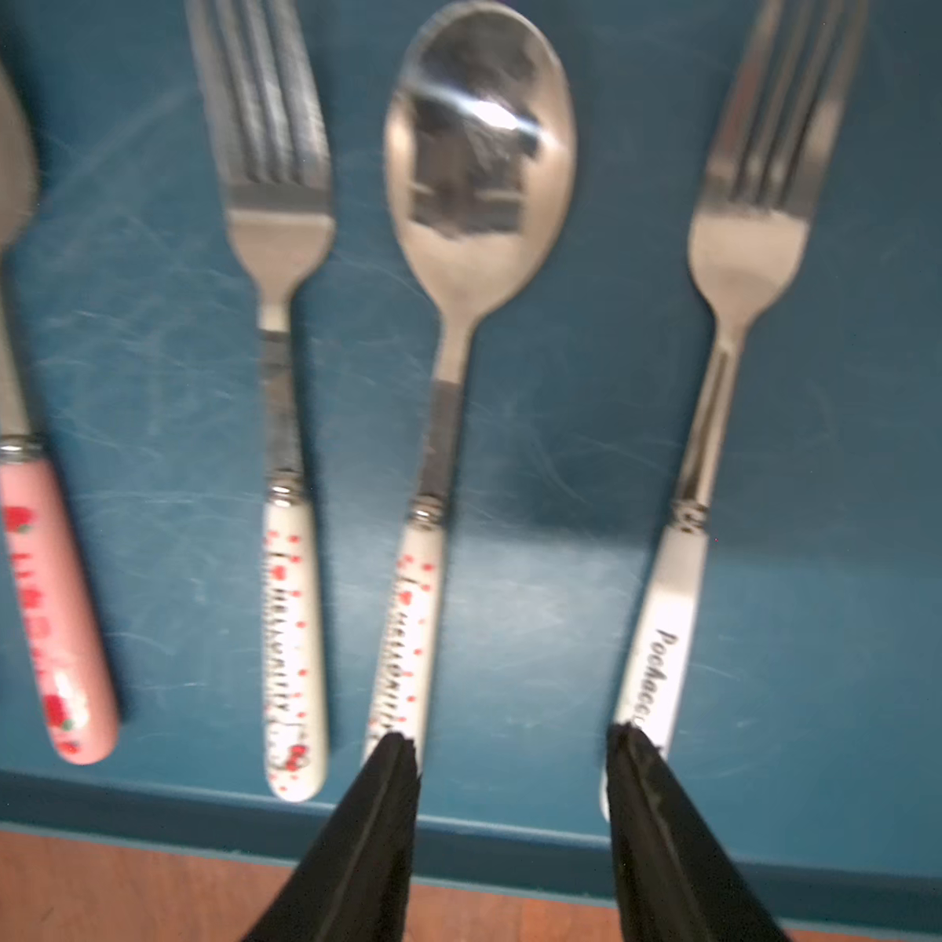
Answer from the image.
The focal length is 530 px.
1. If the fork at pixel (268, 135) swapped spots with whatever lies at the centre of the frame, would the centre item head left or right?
left
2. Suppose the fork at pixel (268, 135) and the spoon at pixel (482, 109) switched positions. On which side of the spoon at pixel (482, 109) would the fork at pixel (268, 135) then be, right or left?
right
